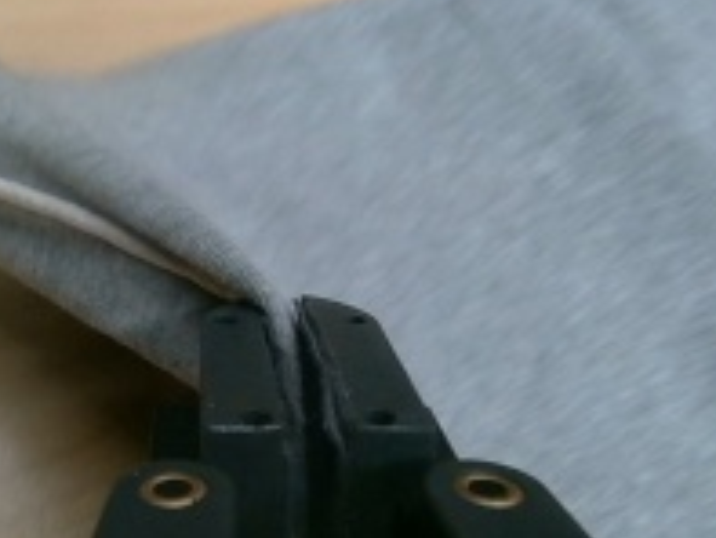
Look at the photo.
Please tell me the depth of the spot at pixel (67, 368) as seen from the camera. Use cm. That's 15.9 centimeters.
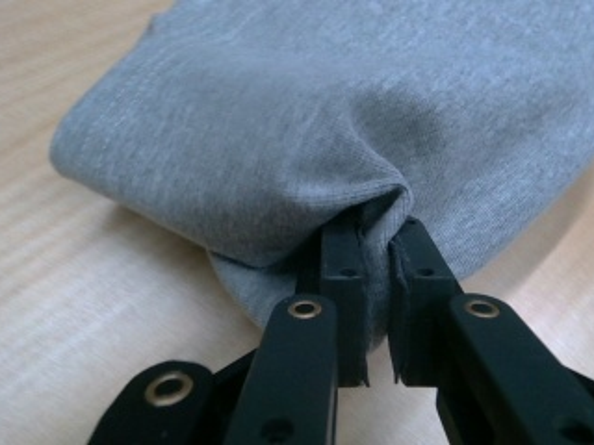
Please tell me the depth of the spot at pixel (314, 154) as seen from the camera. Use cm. That's 8.4 centimeters.
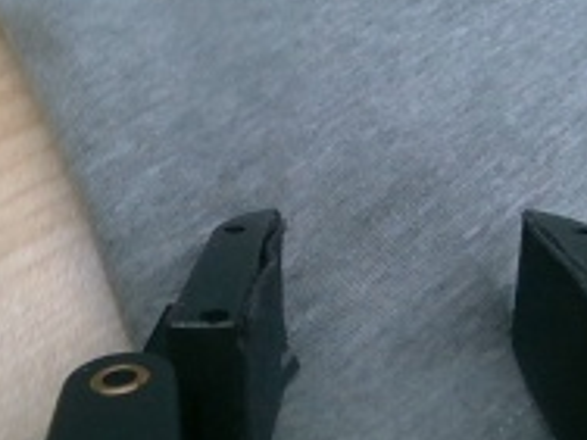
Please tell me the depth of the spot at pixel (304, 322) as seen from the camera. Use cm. That's 9.4 centimeters.
